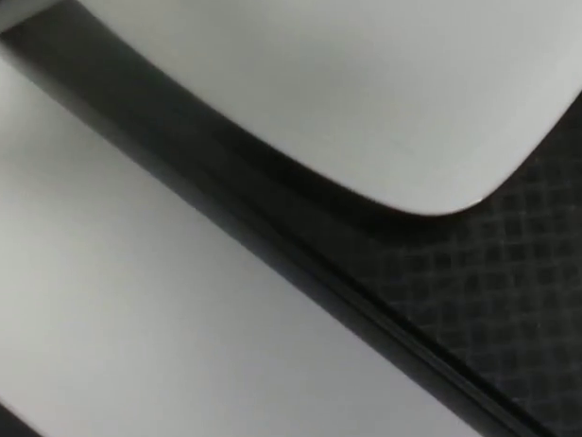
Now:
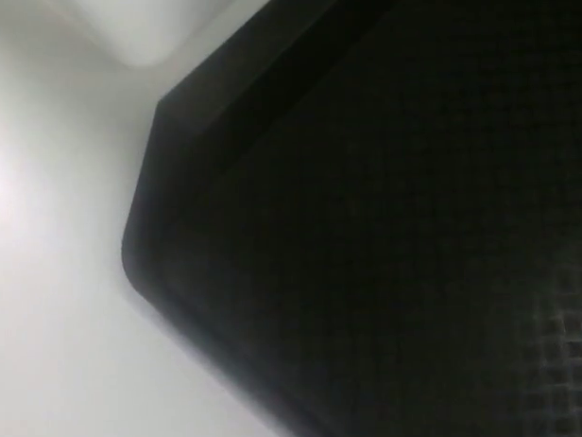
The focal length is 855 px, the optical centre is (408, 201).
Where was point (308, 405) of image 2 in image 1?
[157, 121]
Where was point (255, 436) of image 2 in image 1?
[100, 153]
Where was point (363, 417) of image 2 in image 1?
[217, 132]
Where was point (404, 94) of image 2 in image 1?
out of view
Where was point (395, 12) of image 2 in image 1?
out of view
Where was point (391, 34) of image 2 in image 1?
out of view
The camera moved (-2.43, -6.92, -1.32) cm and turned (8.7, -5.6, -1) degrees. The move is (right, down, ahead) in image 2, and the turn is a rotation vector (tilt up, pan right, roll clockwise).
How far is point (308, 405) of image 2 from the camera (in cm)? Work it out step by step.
In image 1: (157, 121)
Lens distortion: small
Corrected for the turn = (157, 121) rotated by (-8.7, 5.6, 1) degrees = (247, 248)
Disparity in y = 248 - 405 = -157 px
Pixels from centre = 248 - 201 = 47 px
Depth = (focal length * move down - pixels from centre * move ahead) / disparity = (855 * (-6.92) - 47 * (-1.32)) / (-157) = (-5916.6 - (-62.04)) / (-157) = -5854.56 / (-157) = 37.3 cm
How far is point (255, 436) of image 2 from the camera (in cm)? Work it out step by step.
In image 1: (100, 153)
Lens distortion: small
Corrected for the turn = (100, 153) rotated by (-8.7, 5.6, 1) degrees = (191, 278)
Disparity in y = 278 - 436 = -158 px
Pixels from centre = 278 - 201 = 77 px
Depth = (focal length * move down - pixels from centre * move ahead) / disparity = (855 * (-6.92) - 77 * (-1.32)) / (-158) = (-5916.6 - (-101.64)) / (-158) = -5814.96 / (-158) = 36.8 cm
